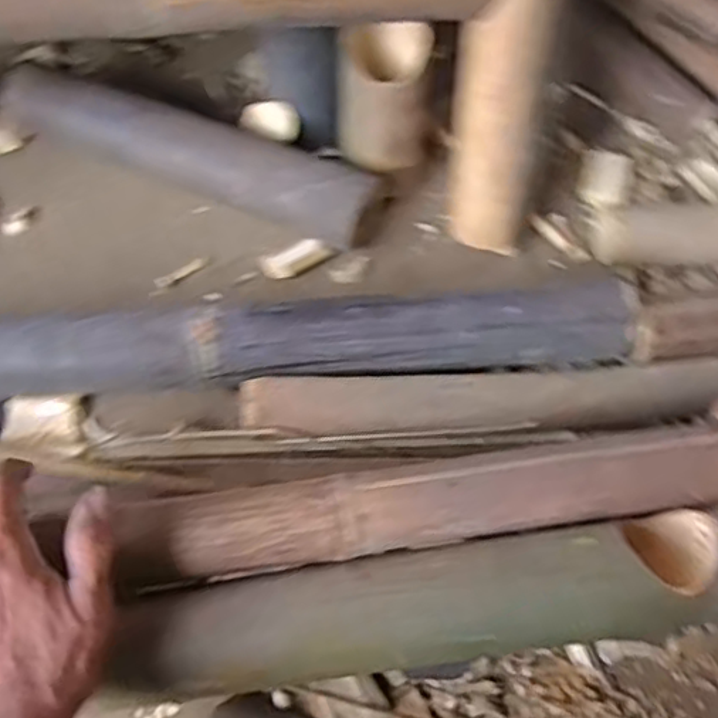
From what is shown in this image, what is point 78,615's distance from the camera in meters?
0.425

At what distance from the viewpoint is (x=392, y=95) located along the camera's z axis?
68.2cm

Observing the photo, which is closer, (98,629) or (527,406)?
(98,629)

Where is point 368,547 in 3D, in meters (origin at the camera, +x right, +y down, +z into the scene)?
(0.005, 0.117, 0.501)

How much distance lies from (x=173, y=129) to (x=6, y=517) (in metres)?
0.407

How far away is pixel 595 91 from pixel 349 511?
567 mm

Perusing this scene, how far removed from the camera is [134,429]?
0.620m

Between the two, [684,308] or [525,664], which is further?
[684,308]

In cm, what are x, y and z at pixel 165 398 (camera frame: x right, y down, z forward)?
(-15.9, 3.2, 64.4)

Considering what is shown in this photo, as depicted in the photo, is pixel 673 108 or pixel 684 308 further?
pixel 673 108

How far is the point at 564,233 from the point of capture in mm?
734

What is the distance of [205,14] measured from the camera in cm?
54.4

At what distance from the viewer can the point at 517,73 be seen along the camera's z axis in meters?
0.605

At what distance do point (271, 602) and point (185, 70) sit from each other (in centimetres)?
57.9

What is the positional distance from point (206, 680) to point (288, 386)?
216mm

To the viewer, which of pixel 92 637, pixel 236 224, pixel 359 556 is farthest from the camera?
pixel 236 224

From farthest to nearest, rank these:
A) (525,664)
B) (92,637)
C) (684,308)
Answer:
(684,308) > (525,664) > (92,637)

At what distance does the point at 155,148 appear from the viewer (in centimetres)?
71.8

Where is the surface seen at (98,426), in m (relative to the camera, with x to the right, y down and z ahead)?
(-0.209, 0.054, 0.627)

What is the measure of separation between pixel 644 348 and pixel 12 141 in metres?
0.615

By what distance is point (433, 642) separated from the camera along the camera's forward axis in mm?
498

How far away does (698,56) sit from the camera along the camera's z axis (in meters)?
0.793

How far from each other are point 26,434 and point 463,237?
407 millimetres
